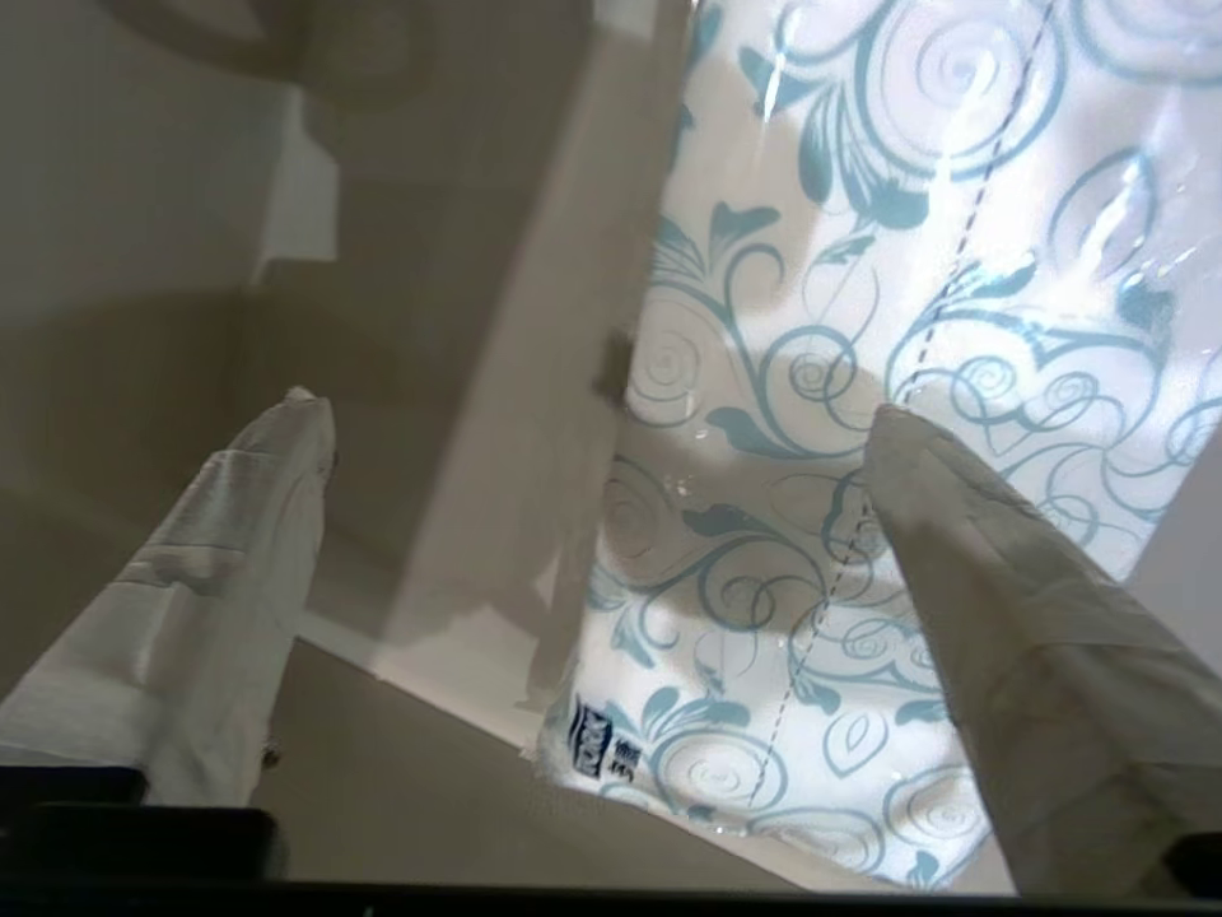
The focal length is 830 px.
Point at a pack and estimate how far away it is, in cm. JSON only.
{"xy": [933, 254], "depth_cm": 13.6}
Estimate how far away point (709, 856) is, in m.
0.249
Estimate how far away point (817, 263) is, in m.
0.140
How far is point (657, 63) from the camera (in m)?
0.194
